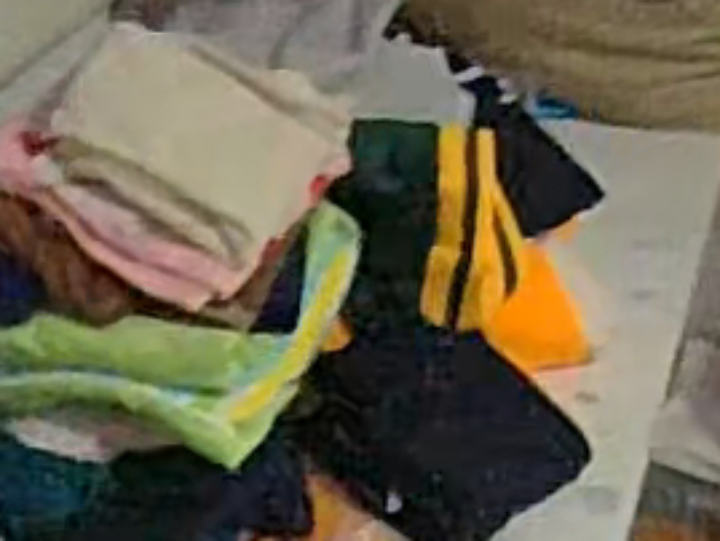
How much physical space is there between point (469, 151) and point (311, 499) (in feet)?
1.18

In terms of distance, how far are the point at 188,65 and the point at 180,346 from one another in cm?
22.4

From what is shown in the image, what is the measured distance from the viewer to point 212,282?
3.419ft

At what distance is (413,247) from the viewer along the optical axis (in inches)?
49.86

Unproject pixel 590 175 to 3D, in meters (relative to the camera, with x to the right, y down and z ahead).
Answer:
(0.215, -0.090, 1.503)

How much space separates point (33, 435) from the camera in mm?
1071

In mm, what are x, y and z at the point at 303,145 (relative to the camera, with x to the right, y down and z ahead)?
(-42, -92, 1151)

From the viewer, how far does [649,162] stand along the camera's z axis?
150.1cm

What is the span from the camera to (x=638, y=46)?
1.68 m

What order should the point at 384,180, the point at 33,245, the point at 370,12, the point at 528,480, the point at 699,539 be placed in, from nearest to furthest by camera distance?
the point at 33,245
the point at 528,480
the point at 384,180
the point at 370,12
the point at 699,539

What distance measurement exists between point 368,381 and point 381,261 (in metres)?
0.12

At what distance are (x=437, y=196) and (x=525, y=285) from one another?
10.3cm

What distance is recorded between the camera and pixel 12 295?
1064mm

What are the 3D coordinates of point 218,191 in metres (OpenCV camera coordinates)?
(-0.098, -0.055, 1.075)

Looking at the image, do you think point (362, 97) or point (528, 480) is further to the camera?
point (362, 97)

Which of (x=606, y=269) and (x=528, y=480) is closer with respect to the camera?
(x=528, y=480)

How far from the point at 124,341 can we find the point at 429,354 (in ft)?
0.92

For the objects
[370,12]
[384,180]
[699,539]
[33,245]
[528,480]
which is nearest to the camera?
[33,245]

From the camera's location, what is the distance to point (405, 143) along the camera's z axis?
1.29 meters

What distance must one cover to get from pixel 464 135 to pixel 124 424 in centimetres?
42.0

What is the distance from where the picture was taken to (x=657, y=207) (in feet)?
4.91

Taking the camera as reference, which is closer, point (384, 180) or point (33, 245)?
point (33, 245)

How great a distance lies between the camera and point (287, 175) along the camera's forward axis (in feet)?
3.71
